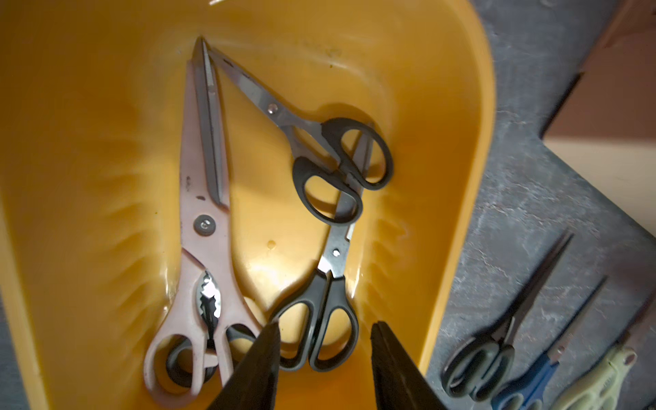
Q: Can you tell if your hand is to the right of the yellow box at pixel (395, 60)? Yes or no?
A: no
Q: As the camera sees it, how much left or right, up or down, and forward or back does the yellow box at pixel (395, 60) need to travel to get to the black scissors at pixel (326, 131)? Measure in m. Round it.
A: left 0.04 m, down 0.03 m and forward 0.02 m
